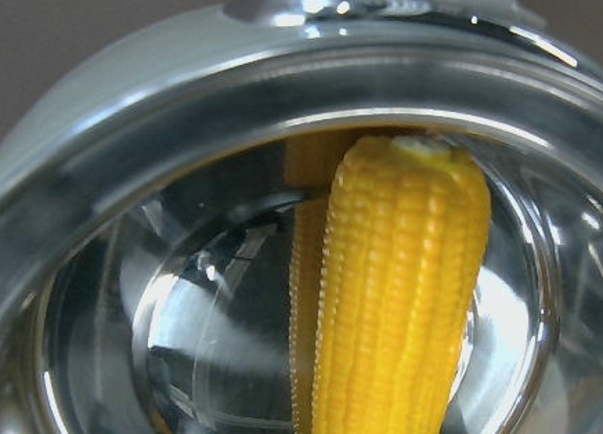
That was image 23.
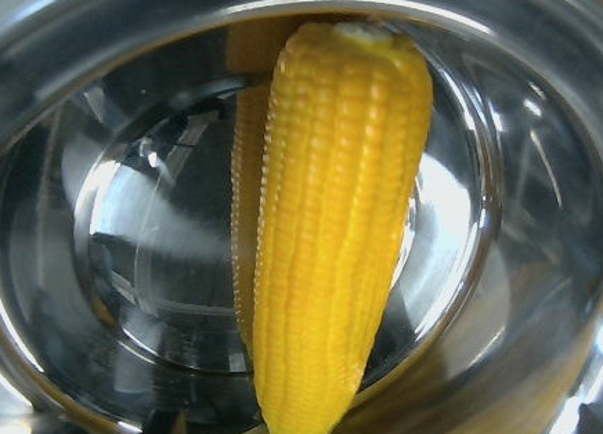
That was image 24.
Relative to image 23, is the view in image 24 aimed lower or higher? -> lower
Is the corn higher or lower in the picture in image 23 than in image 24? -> lower
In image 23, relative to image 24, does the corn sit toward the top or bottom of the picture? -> bottom
